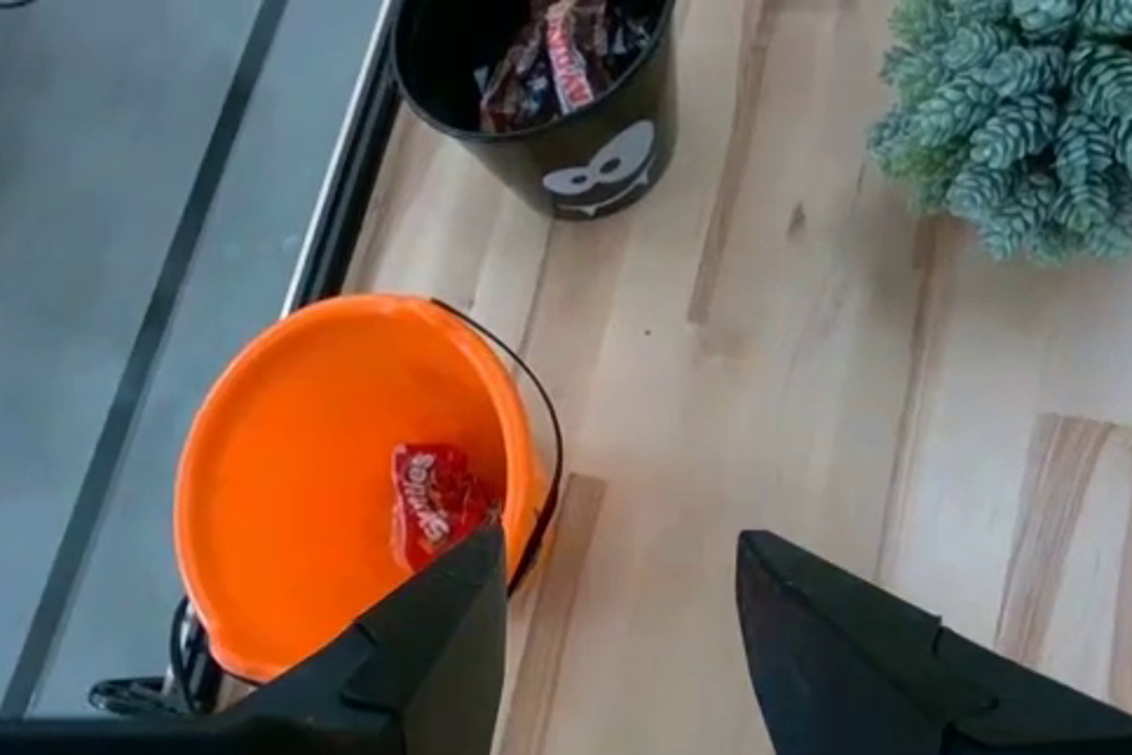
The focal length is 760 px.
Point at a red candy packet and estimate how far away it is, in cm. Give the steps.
Position in the image: (446, 502)
Endpoints: (394, 520), (467, 465)
Size in the image = sqrt((467 - 394)^2 + (520 - 465)^2) = 91 px
Real size: about 5.2 cm
Depth = focal length * real size / size in the image = 760 * 5.2 / 91 = 43.4 cm
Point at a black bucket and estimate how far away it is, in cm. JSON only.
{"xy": [582, 165], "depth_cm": 38.5}
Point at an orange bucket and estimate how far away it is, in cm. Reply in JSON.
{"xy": [369, 376], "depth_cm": 37.2}
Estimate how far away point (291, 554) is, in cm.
36.9
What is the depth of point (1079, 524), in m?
0.344
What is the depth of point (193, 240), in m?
1.699
